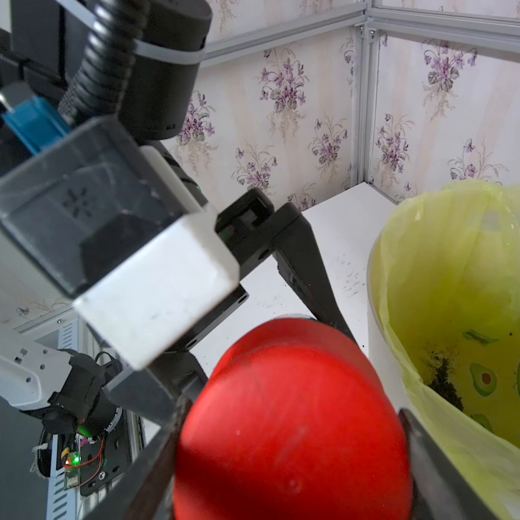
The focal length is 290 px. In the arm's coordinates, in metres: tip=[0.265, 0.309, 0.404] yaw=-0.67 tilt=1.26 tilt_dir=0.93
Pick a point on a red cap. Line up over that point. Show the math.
Red cap: pixel (294, 446)
Spot straight below the gripper: (297, 424)
Error right in the picture: about 0.002 m
Error up in the picture: about -0.012 m
Picture right, in the arm's axes = (cos(yaw), sin(yaw)) = (cos(-0.67), sin(-0.67)) = (0.784, -0.621)
Picture up, in the arm's axes = (-sin(yaw), cos(yaw)) = (0.621, 0.784)
Move = error right * picture right + error up * picture up = 0.002 * (0.784, -0.621) + (-0.012) * (0.621, 0.784) = (-0.006, -0.011) m
Goal = tip + move = (0.265, 0.309) + (-0.006, -0.011) = (0.259, 0.298) m
Distance to move = sqrt((-0.006)^2 + (-0.011)^2) = 0.013 m
Already lined up (within 0.02 m)? 0.013 < 0.02, so yes
